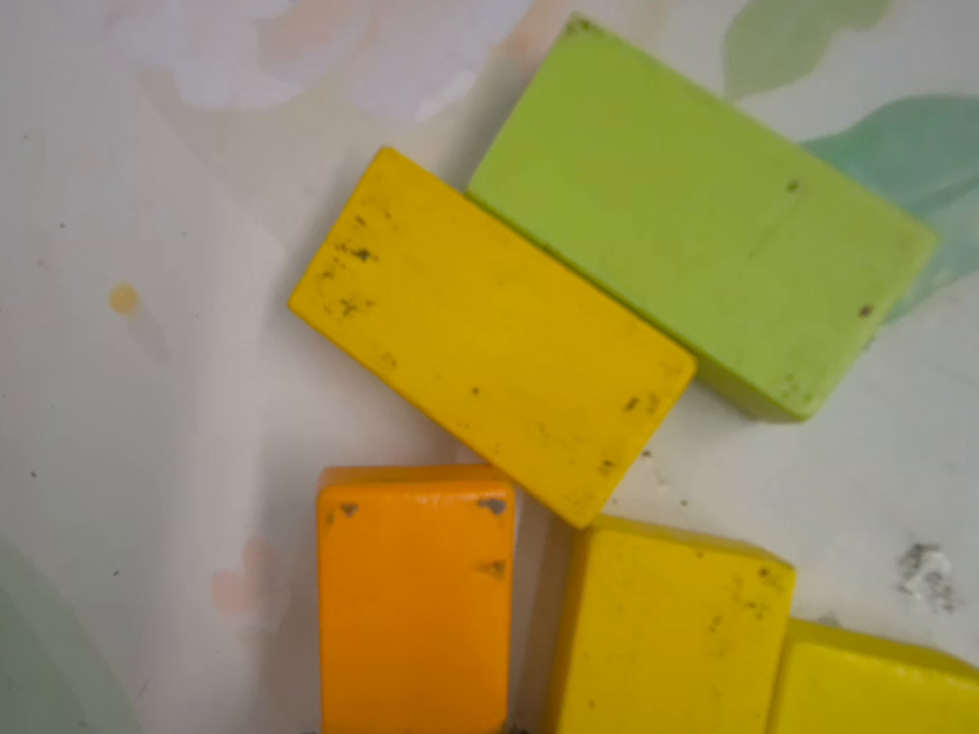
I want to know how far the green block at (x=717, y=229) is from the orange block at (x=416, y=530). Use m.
Roughly 0.064 metres.
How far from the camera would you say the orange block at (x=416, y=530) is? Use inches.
I'd estimate 3.4 inches.
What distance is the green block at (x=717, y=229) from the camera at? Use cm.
Depth: 9.0 centimetres.
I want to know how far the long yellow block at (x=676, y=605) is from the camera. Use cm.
Around 9.2 centimetres.
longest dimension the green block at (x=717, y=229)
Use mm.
It's 63 millimetres long.
